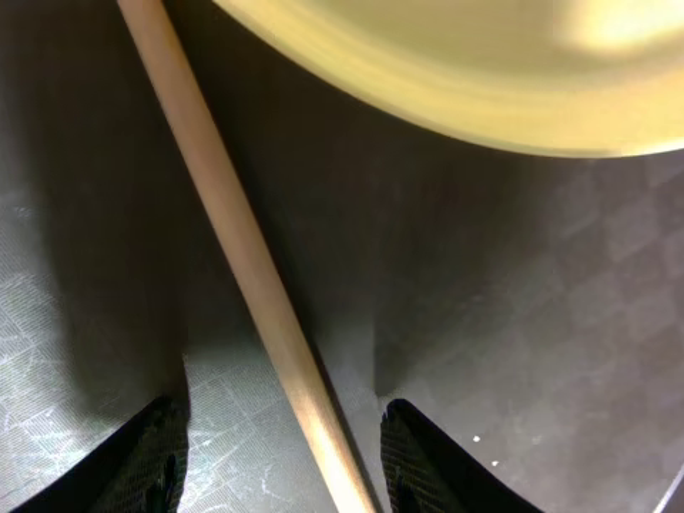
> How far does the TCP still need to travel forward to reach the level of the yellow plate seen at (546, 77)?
1.8 centimetres
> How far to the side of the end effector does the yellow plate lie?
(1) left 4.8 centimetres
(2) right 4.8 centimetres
2
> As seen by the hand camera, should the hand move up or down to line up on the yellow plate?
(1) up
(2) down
1
